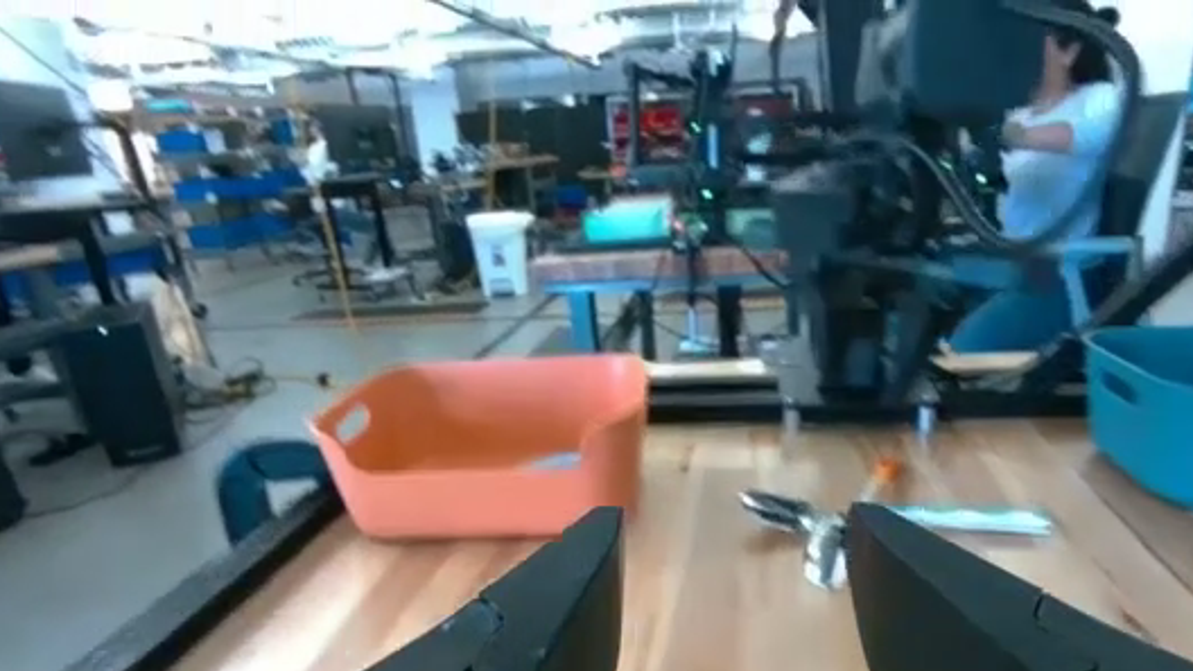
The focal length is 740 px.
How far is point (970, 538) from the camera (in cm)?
42.0
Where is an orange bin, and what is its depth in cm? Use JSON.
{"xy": [477, 448], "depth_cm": 56.2}
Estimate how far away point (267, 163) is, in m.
4.87
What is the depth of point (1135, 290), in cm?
54.6
